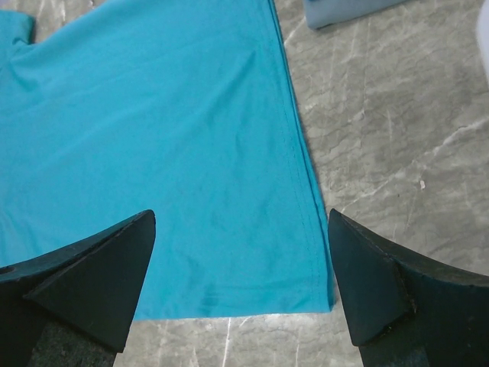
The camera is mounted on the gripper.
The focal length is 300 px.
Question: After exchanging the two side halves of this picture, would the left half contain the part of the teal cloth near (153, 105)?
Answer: No

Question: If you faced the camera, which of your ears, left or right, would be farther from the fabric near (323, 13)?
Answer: Right

